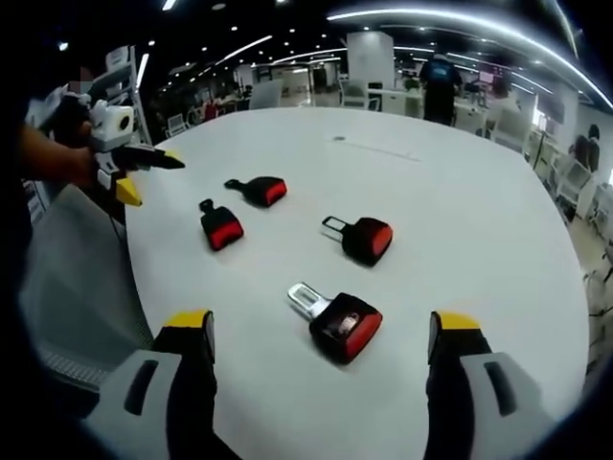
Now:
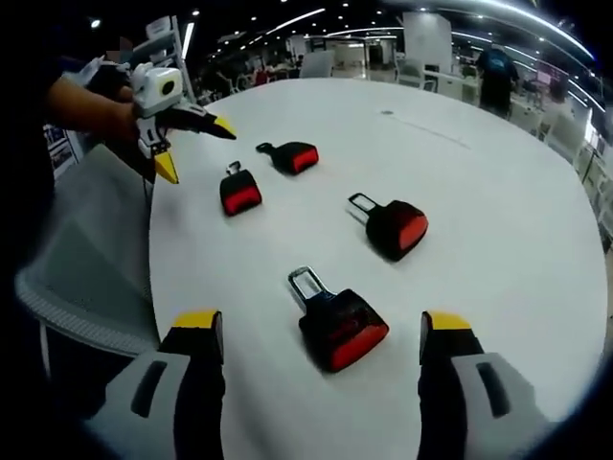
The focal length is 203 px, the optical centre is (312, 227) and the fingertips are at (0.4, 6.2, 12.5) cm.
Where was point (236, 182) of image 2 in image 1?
[216, 219]
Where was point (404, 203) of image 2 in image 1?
[370, 219]
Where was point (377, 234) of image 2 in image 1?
[352, 247]
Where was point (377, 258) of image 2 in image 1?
[356, 266]
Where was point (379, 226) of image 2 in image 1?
[353, 241]
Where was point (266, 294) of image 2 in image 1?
[270, 311]
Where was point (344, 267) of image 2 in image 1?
[331, 278]
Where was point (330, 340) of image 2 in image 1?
[339, 335]
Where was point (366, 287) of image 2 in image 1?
[353, 288]
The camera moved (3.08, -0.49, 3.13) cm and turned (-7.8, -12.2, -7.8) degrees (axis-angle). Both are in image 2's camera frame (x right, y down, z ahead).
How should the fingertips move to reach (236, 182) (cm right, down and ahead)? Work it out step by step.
Same point in image 1: (216, 219)
Lens distortion: small
Without the rotation = (216, 219) rotated by (7.8, 12.2, 7.8) degrees = (267, 183)
Parallax in x = 267 − 236 = 31 px
Pixels from centre = 267 − 312 = -45 px
Depth = (focal length × move right − pixels from centre × move ahead) / parallax = (203 × 3.08 − (-45) × 3.13) / 31 = (625.24 − (-140.85)) / 31 = 766.09 / 31 = 24.7 cm
Right of the camera ≈ -9.9 cm
Down from the camera ≈ -5.8 cm
From the fingertips = (right, down, depth) − fingertips = (-9.9, -5.8, 24.7) − (0.4, 6.2, 12.5) = (-10.3, -12.0, 12.2) cm
Between the fingers? no
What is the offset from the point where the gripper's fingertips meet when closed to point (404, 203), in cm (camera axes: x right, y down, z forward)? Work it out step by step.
Same point in image 1: (370, 219)
Lens distortion: too large to triangulate
Estimated depth ≈ 18.6 cm
Right of the camera ≈ 9.2 cm
Down from the camera ≈ -2.3 cm
From the fingertips = (right, down, depth) − fingertips = (9.2, -2.3, 18.6) − (0.4, 6.2, 12.5) = (8.8, -8.5, 6.1) cm
Between the fingers? no
